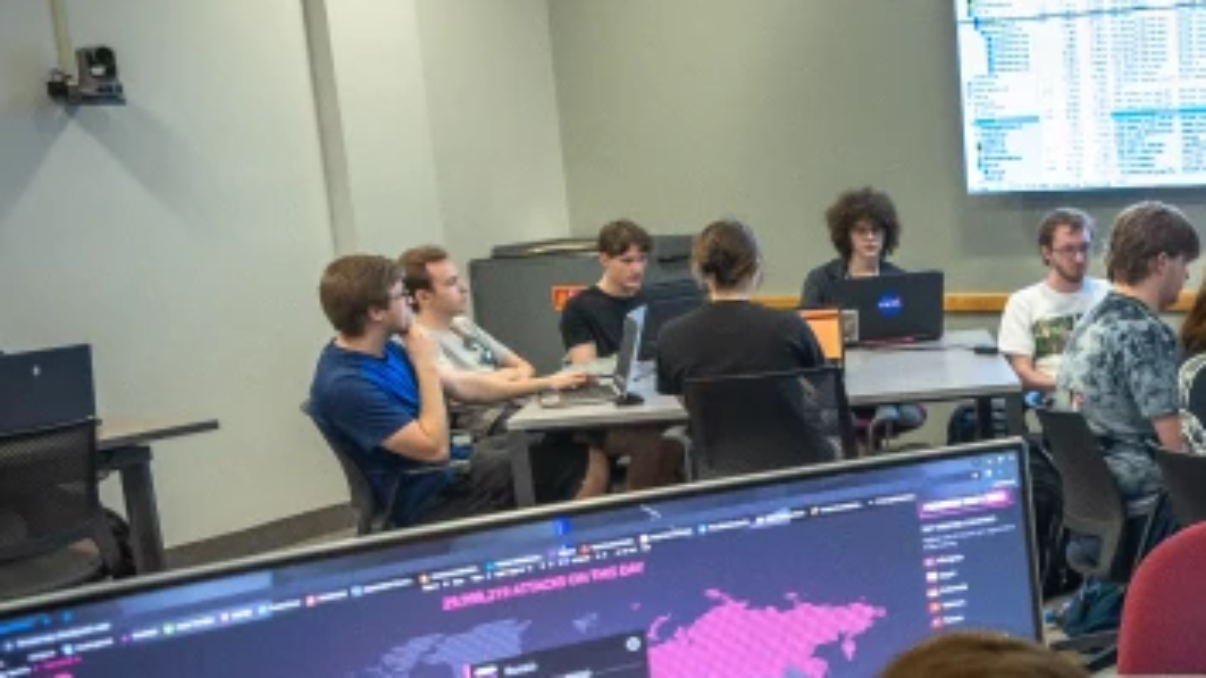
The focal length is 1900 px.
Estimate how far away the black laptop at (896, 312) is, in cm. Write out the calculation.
Edges: (835, 299), (945, 296)
Physical size ≈ 36.2 cm
Size in the image = √((945 - 835)² + (299 - 296)²) = 110 px
Depth = focal length × physical size / size in the image = 1900 × 36.2 / 110 = 625.3 cm
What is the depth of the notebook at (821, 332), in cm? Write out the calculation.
Edges: (809, 310), (841, 362)
Physical size ≈ 17.7 cm
Size in the image = √((841 - 809)² + (362 - 310)²) = 61 px
Depth = focal length × physical size / size in the image = 1900 × 17.7 / 61 = 551.3 cm
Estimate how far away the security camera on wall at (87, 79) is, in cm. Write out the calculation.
Edges: (45, 84), (122, 84)
Physical size ≈ 24.9 cm
Size in the image = 122 - 45 = 77 px
Depth = focal length × physical size / size in the image = 1900 × 24.9 / 77 = 614.4 cm
